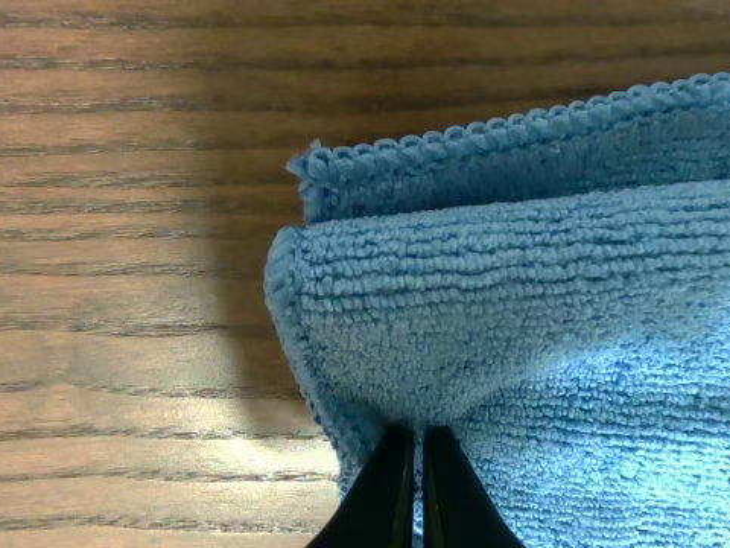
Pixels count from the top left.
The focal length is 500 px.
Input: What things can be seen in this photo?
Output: A folded blue cloth, a wood-grain surface and black gripper tips
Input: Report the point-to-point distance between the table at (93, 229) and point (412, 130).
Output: 0.055 m
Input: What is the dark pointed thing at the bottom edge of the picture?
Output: The gripper's fingers
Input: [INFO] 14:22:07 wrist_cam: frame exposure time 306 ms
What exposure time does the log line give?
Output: The log line gives an exposure time of 306 ms.
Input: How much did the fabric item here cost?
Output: The photo doesn't show what it cost, so I can't tell.
